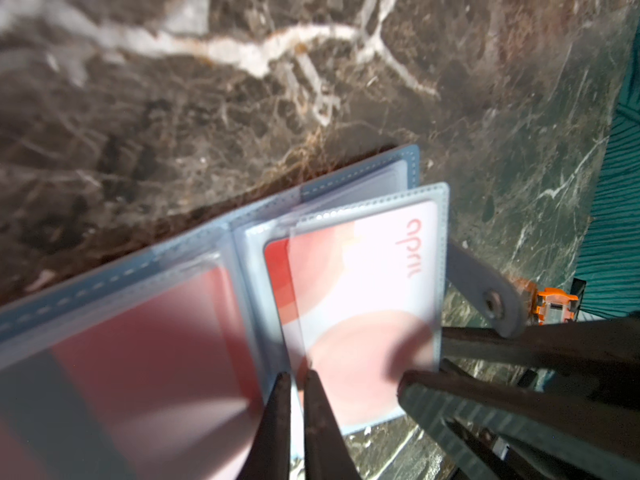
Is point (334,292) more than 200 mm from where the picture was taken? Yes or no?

no

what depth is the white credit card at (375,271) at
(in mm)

approx. 89 mm

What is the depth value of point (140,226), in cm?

approx. 6.1 cm

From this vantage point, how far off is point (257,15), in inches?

approx. 2.6 in

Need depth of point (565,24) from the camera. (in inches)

approx. 7.4 in

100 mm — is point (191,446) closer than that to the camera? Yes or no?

yes

